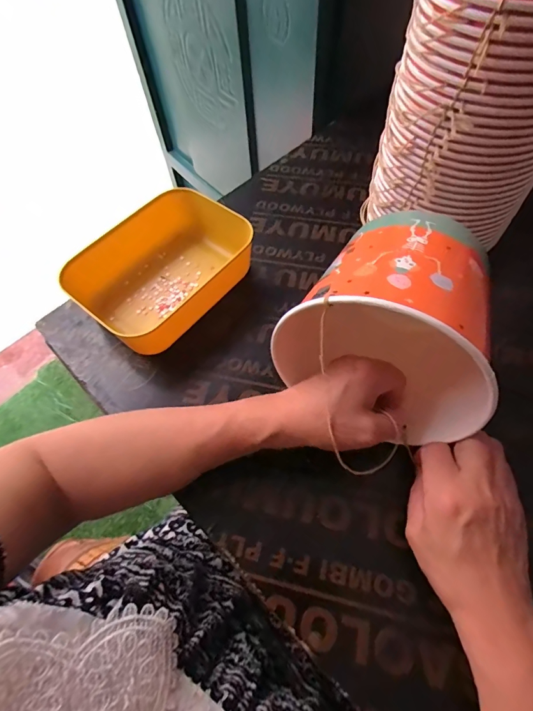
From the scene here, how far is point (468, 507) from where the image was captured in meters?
0.249

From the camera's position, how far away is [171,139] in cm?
119.3

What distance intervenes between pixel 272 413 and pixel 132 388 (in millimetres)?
172

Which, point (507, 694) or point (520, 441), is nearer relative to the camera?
point (507, 694)

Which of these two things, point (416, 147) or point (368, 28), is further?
point (368, 28)

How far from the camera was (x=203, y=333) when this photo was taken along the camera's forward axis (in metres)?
0.410

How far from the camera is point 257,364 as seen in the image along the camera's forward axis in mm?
389

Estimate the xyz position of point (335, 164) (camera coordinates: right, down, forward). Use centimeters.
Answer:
(10.4, -28.6, 55.3)

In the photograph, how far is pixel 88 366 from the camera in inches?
15.73

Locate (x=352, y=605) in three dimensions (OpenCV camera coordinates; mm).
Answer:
(66, 191, 282)

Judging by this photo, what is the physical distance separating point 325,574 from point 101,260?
1.281 ft

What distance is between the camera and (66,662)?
197 mm

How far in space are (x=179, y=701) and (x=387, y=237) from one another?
13.33 inches

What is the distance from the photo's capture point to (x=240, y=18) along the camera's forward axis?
0.627 m

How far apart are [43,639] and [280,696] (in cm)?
19.0

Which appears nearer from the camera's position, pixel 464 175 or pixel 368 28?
pixel 464 175

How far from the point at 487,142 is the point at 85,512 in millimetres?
473

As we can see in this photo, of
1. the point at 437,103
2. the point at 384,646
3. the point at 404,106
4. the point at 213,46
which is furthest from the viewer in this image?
the point at 213,46

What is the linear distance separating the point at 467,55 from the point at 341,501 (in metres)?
0.364

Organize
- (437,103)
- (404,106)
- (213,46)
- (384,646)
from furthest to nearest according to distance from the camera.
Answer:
(213,46) → (404,106) → (437,103) → (384,646)

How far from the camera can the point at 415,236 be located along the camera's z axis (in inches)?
10.89

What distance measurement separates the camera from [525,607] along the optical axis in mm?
234

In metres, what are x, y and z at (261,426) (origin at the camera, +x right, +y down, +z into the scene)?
(-0.004, 0.055, 0.286)
